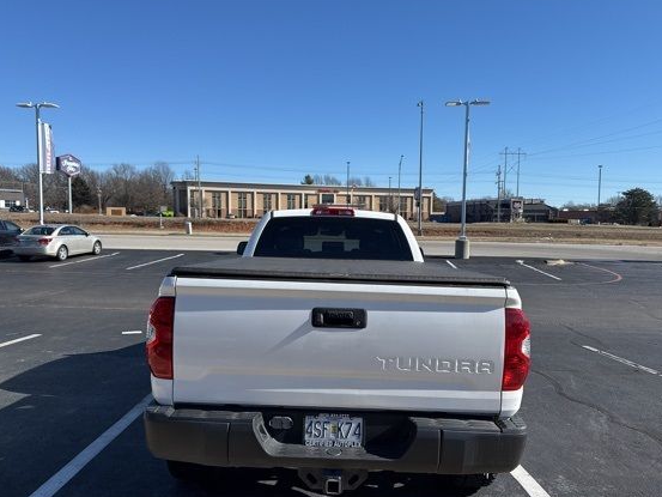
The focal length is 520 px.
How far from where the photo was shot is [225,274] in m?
2.72

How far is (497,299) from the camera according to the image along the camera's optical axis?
2700 millimetres

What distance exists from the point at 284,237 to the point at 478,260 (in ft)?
72.0

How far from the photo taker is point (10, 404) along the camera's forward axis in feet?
16.7

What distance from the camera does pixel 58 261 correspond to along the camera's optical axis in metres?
20.9

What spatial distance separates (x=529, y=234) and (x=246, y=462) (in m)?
62.1

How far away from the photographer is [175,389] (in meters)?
2.74

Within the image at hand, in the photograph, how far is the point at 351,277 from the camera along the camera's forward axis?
2.73m

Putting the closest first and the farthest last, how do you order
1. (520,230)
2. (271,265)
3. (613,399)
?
(271,265) → (613,399) → (520,230)

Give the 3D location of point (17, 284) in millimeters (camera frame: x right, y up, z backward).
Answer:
(-9011, -1035, -14763)

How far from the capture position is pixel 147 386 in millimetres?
5752

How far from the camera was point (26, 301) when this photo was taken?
39.3 ft

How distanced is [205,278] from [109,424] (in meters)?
2.74

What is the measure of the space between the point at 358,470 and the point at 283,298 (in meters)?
1.00

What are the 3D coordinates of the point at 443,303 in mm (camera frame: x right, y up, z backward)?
(582, -286, -2700)

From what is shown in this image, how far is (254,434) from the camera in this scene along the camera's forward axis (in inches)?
104

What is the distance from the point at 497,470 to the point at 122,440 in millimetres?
3093

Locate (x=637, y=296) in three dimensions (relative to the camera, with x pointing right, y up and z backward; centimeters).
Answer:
(879, -138, -1505)

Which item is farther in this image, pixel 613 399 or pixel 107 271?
pixel 107 271

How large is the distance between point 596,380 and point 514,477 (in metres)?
3.21

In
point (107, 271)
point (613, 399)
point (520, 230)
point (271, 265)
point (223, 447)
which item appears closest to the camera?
point (223, 447)

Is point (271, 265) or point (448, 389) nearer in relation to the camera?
point (448, 389)
